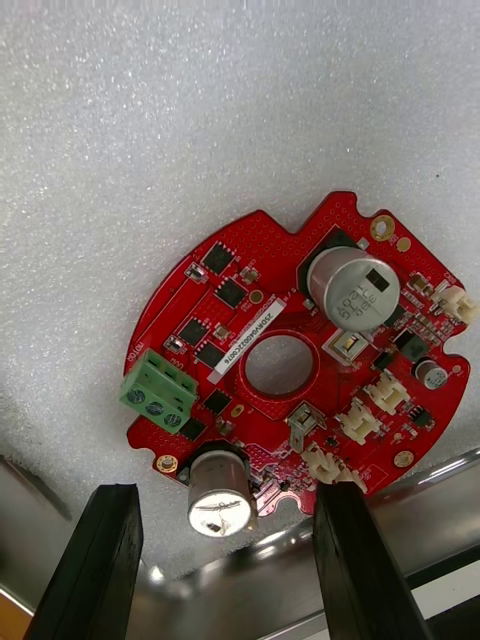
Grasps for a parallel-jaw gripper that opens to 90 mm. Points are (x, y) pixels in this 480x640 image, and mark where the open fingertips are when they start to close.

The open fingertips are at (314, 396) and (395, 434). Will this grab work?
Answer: Yes

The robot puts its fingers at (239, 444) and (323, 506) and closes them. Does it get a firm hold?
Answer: No

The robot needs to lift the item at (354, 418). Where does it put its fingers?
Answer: [[332, 374], [403, 429]]

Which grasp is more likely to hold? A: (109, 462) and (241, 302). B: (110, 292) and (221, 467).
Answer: A

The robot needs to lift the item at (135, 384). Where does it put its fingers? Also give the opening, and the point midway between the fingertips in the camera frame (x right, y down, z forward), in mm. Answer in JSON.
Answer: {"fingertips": [[124, 423], [200, 338]], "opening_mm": 31, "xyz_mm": [-17, 18, 97]}

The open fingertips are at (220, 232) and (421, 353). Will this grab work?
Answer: Yes

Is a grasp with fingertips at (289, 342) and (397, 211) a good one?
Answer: Yes

